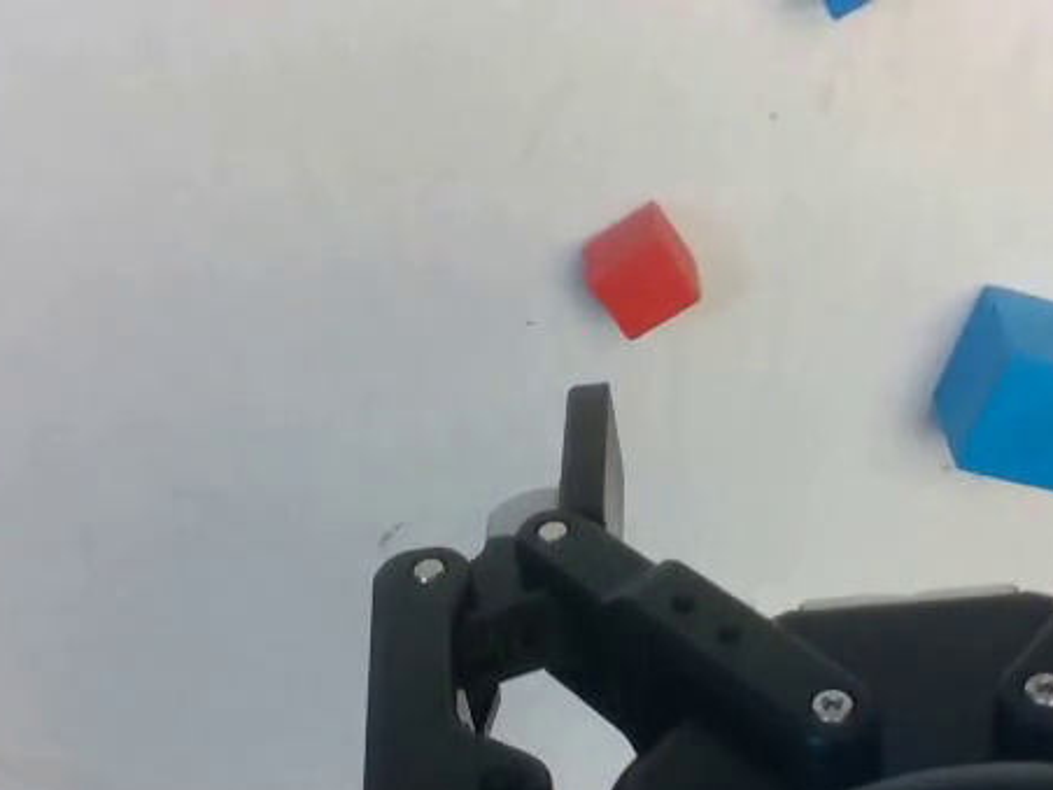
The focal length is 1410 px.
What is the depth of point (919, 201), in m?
0.49
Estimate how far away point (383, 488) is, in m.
0.56
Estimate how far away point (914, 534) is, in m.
0.58
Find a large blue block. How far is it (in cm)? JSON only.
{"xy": [1028, 390], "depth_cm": 48.0}
